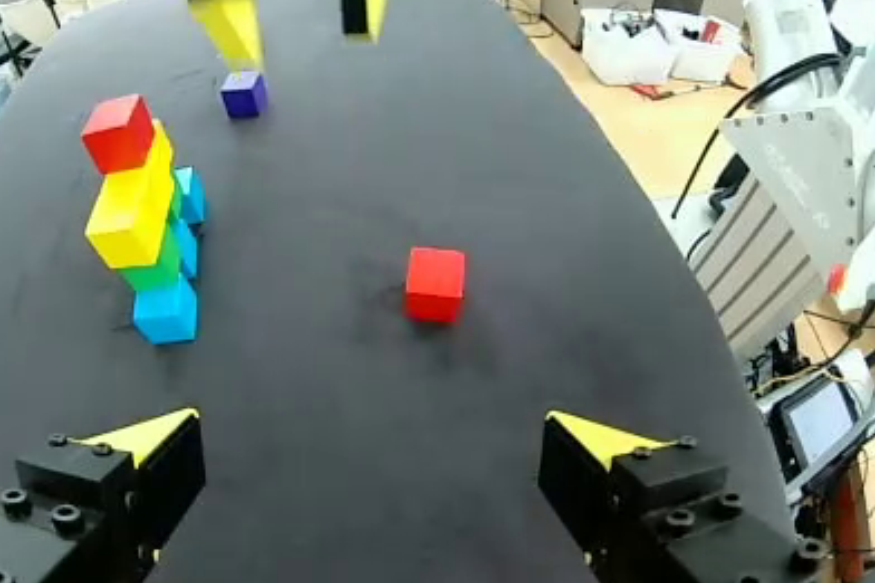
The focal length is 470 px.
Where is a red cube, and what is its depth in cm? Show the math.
Location: (434, 269)
Endpoints: (432, 319), (438, 248)
Apparent size = √((438 − 432)² + (319 − 248)²) = 71 px
Physical size ≈ 4.1 cm
Depth = focal length × physical size / apparent size = 470 × 4.1 / 71 = 27.1 cm
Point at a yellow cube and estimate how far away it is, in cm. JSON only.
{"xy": [132, 204], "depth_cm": 22.0}
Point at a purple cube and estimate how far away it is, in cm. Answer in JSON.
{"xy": [246, 97], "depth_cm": 38.6}
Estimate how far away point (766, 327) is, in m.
0.469
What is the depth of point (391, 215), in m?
0.323
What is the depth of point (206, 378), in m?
0.256
